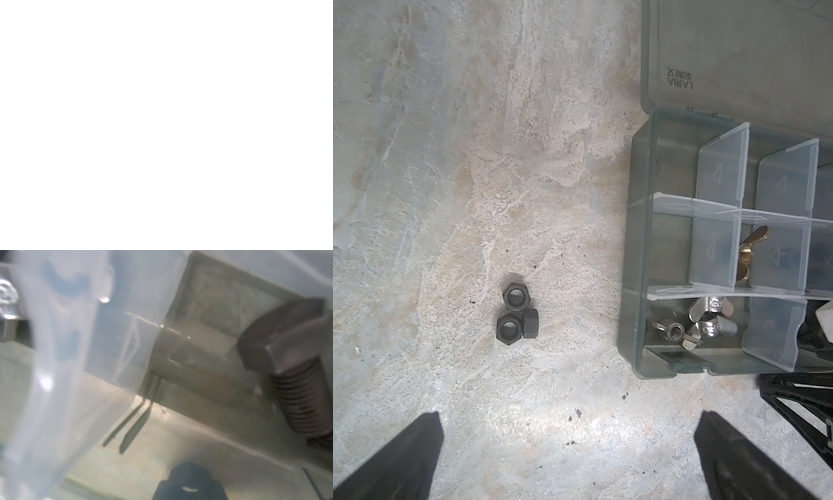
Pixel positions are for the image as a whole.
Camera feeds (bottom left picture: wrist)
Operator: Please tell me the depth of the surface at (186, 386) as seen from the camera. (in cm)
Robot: 8.2 centimeters
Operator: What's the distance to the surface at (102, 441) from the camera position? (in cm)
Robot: 10.5 centimeters
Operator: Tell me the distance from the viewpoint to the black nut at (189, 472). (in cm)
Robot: 9.4 centimeters
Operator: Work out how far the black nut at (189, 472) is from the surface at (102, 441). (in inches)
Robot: 2.0 inches
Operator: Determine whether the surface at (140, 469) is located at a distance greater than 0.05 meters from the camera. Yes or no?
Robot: yes
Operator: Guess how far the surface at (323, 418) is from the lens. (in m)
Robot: 0.054 meters
